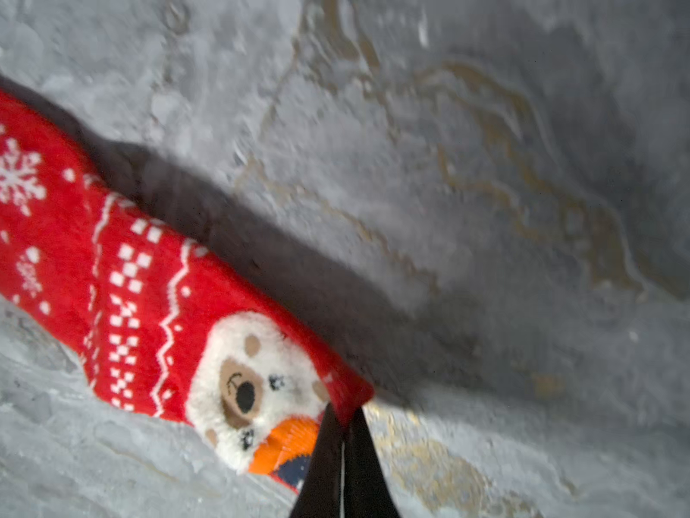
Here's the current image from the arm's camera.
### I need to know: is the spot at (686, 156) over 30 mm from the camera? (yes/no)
yes

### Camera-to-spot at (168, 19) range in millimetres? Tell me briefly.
90 mm.

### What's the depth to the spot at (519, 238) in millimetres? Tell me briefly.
I'd say 86 mm.

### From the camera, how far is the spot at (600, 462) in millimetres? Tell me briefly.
That's 97 mm.

